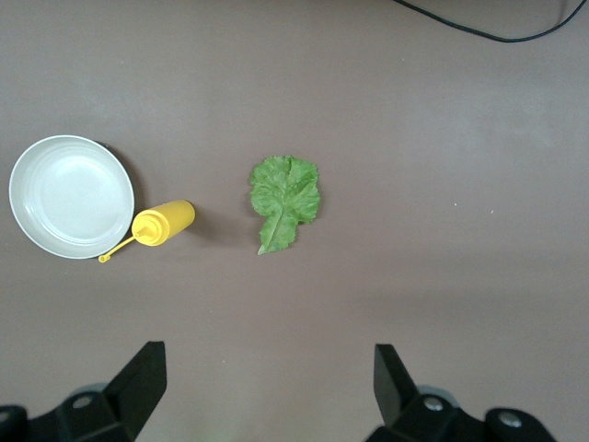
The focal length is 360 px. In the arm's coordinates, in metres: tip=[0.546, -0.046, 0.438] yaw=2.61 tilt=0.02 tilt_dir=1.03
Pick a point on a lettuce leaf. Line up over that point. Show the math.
Lettuce leaf: at (284, 198)
Spot straight below the gripper: (287, 225)
Error right in the image ≈ -0.003 m
Error up in the image ≈ 0.043 m
Image right, in the arm's axes = (cos(yaw), sin(yaw)) = (cos(2.61), sin(2.61)) = (-0.862, 0.507)
Image up, in the arm's axes = (-sin(yaw), cos(yaw)) = (-0.507, -0.862)
Move = error right × image right + error up × image up = -0.003 × (-0.862, 0.507) + 0.043 × (-0.507, -0.862) = (-0.019, -0.039) m
Goal = tip + move = (0.546, -0.046) + (-0.019, -0.039) = (0.527, -0.085) m
Length of the move = √((-0.019)² + (-0.039)²) = 0.043 m
Lined up already (within 0.02 m)? 0.043 ≥ 0.02, so no
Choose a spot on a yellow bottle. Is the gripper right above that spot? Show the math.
Yellow bottle: at (162, 224)
Spot straight below the gripper: (287, 225)
Error right in the image ≈ -0.157 m
Error up in the image ≈ 0.021 m
Image right, in the arm's axes = (cos(yaw), sin(yaw)) = (cos(2.61), sin(2.61)) = (-0.862, 0.507)
Image up, in the arm's axes = (-sin(yaw), cos(yaw)) = (-0.507, -0.862)
Move = error right × image right + error up × image up = -0.157 × (-0.862, 0.507) + 0.021 × (-0.507, -0.862) = (0.125, -0.098) m
Goal = tip + move = (0.546, -0.046) + (0.125, -0.098) = (0.671, -0.144) m
Length of the move = √(0.125² + (-0.098)²) = 0.159 m
Lined up (within 0.02 m)? 0.159 ≥ 0.02, so no
